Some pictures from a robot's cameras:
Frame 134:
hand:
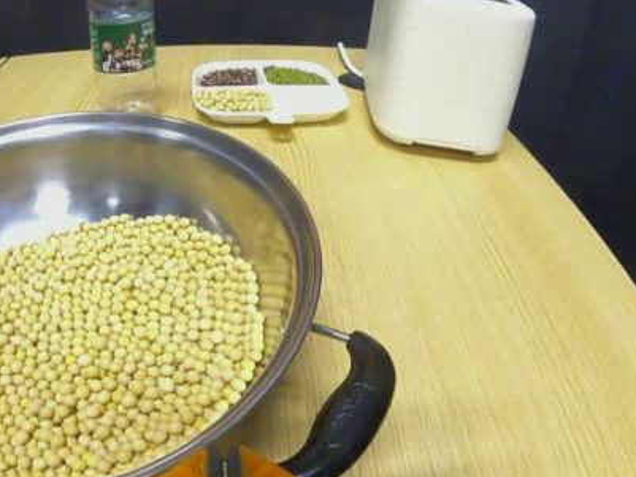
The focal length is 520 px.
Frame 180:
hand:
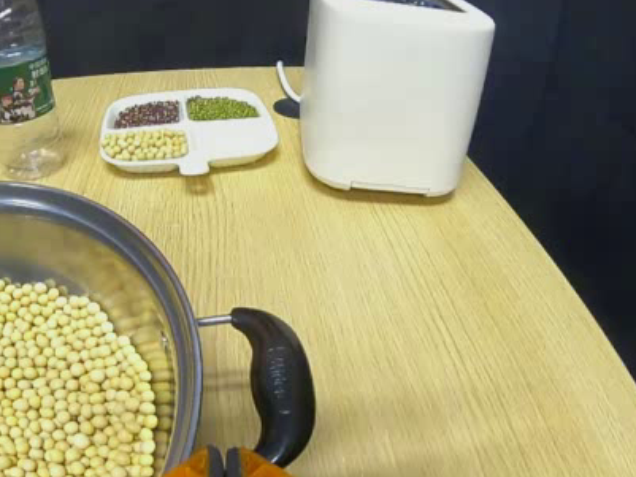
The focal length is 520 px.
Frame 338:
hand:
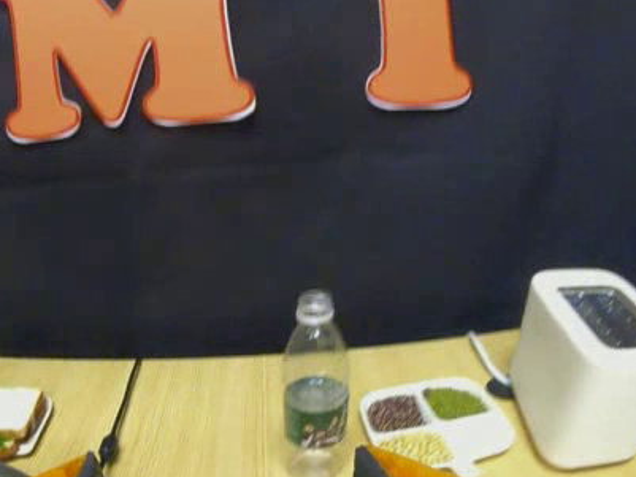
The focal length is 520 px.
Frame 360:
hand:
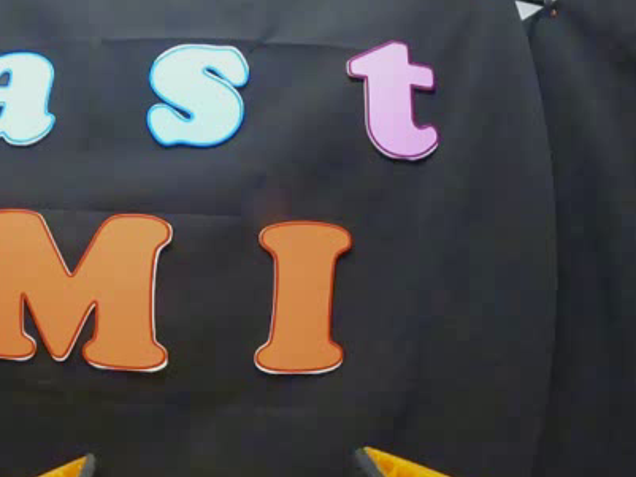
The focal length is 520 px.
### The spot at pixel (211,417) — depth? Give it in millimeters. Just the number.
834

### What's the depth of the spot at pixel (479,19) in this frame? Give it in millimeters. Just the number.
1074

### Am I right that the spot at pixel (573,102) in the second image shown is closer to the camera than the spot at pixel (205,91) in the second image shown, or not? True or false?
False.

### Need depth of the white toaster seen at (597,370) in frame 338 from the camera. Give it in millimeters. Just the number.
386

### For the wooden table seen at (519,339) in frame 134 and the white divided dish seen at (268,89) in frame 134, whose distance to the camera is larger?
white divided dish

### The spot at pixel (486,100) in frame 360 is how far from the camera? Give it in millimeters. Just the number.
1031

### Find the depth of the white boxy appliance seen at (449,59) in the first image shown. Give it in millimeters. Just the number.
398

